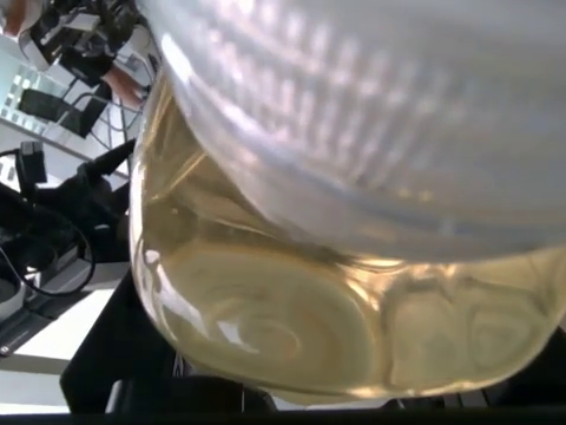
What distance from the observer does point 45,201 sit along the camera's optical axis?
18.44 inches

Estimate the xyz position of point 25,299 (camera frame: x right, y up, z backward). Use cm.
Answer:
(-36.2, -12.2, -51.7)

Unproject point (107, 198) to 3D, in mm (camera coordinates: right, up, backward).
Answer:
(-237, 19, -505)

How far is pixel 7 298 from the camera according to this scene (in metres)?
0.50

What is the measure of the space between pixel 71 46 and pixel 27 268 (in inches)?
61.65

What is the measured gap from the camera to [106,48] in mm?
1763

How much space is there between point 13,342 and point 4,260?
0.538 feet

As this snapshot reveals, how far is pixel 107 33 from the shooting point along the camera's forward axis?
174.8cm

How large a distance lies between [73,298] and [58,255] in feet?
0.21

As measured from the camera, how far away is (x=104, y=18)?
1.72 metres

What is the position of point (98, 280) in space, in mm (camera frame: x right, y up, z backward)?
(-255, -93, -516)

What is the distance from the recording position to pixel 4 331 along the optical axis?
0.54 m

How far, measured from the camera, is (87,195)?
49.2cm

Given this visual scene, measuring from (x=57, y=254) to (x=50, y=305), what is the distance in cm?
8.7

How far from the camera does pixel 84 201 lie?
491 mm

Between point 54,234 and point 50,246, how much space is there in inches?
0.71

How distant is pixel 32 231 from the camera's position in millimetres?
470
